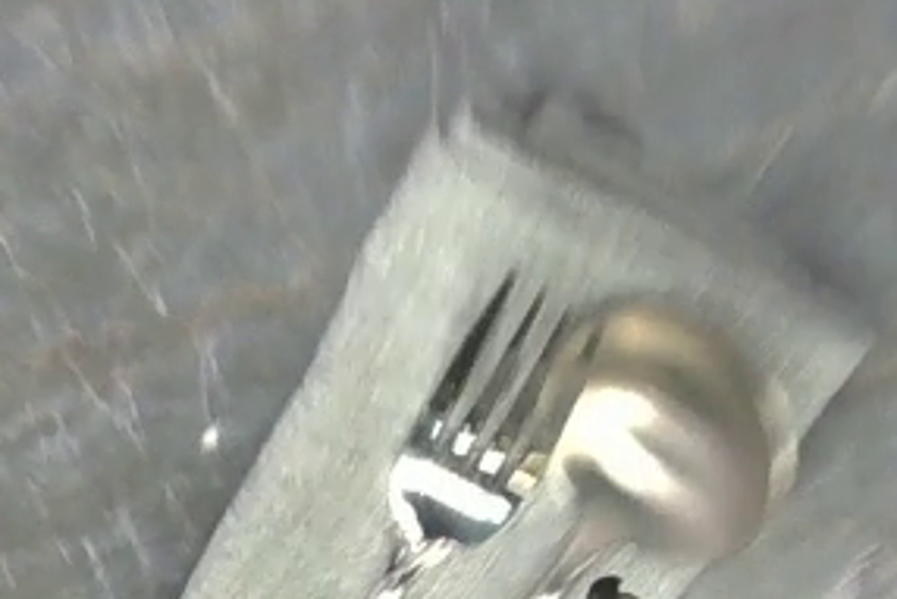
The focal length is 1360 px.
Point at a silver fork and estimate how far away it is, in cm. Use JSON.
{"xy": [468, 465], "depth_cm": 26.5}
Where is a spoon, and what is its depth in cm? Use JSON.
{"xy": [672, 465], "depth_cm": 24.3}
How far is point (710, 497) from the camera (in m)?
0.239
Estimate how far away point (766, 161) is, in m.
0.249
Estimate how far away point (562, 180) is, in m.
0.237
